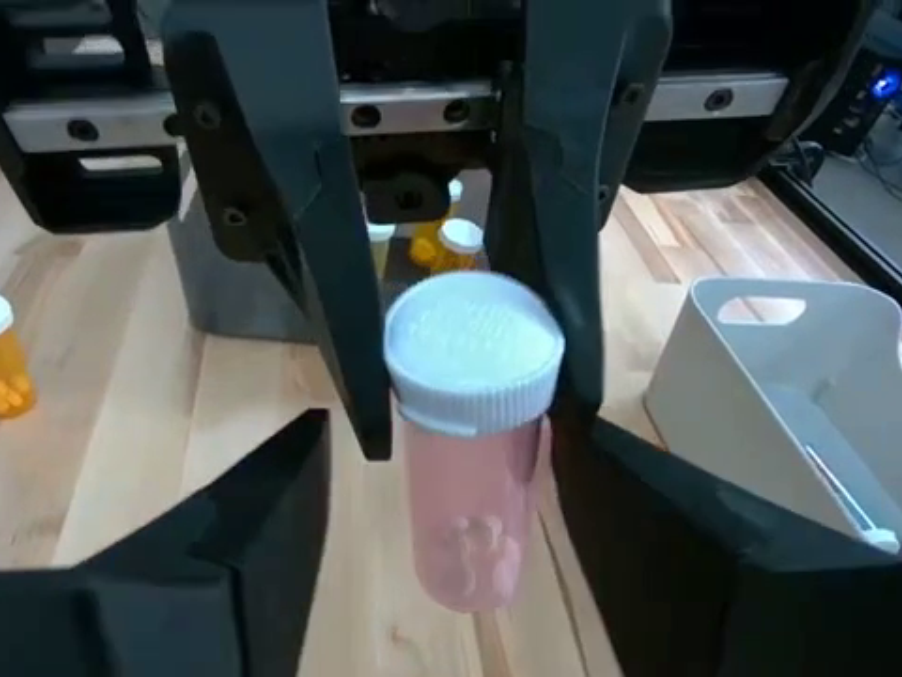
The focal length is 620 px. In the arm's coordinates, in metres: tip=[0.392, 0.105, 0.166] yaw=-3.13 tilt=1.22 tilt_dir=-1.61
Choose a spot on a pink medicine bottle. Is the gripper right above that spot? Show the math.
Pink medicine bottle: at (472, 337)
Going straight down, the gripper lands at: (456, 439)
Gap right in the image ~ -0.005 m (as if seen from straight overhead; perspective puts the point's pixel right of the landing spot)
Gap up in the image ~ -0.011 m (as if seen from straight overhead; perspective puts the point's pixel above the landing spot)
Image right, in the arm's axes = (cos(yaw), sin(yaw)) = (cos(-3.13), sin(-3.13)) = (-1.000, -0.012)
Image up, in the arm's axes = (-sin(yaw), cos(yaw)) = (0.012, -1.000)
Move = gap right * image right + gap up * image up = -0.005 * (-1.000, -0.012) + (-0.011) * (0.012, -1.000) = (0.005, 0.011) m
New position = tip + move = (0.392, 0.105) + (0.005, 0.011) = (0.397, 0.116) m
Distance to move = sqrt(0.005**2 + 0.011**2) = 0.012 m
Lined up (within 0.02 m)? 0.012 < 0.02, so yes
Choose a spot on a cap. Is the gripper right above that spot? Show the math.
Cap: at (461, 236)
Going straight down, the gripper lands at: (456, 439)
Gap right in the image ~ 0.039 m
Gap up in the image ~ 0.237 m
Image right, in the arm's axes = (cos(yaw), sin(yaw)) = (cos(-3.13), sin(-3.13)) = (-1.000, -0.012)
Image up, in the arm's axes = (-sin(yaw), cos(yaw)) = (0.012, -1.000)
Move = gap right * image right + gap up * image up = 0.039 * (-1.000, -0.012) + 0.237 * (0.012, -1.000) = (-0.036, -0.237) m
New position = tip + move = (0.392, 0.105) + (-0.036, -0.237) = (0.356, -0.132) m
Distance to move = sqrt((-0.036)**2 + (-0.237)**2) = 0.240 m
Lined up (within 0.02 m)? 0.240 >= 0.02, so no
